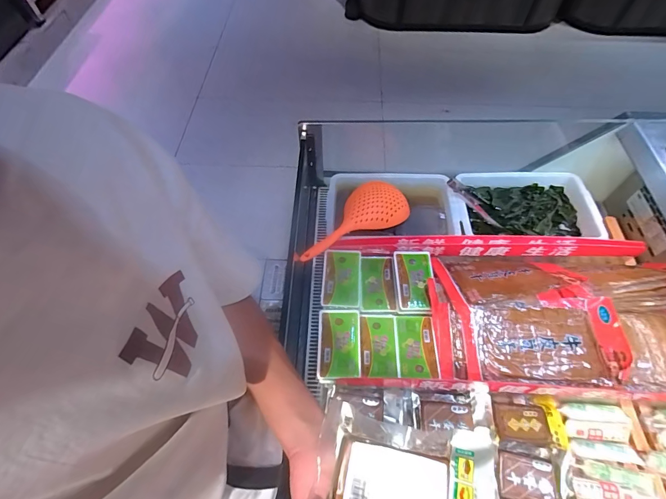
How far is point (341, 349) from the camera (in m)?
0.74
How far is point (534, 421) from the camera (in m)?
0.71
